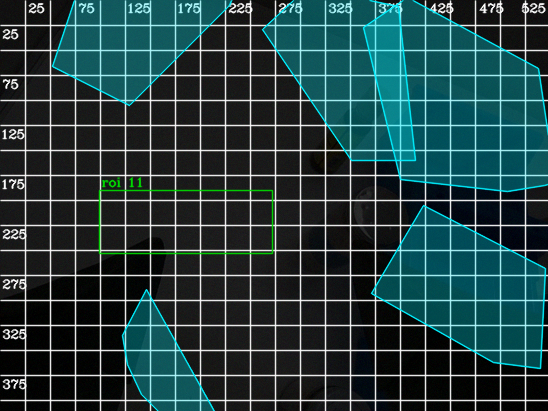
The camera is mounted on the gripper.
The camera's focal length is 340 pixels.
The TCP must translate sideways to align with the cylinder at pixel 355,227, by 8.4 centimetres right.
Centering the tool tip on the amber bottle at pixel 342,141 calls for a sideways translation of 9.6 centimetres right.
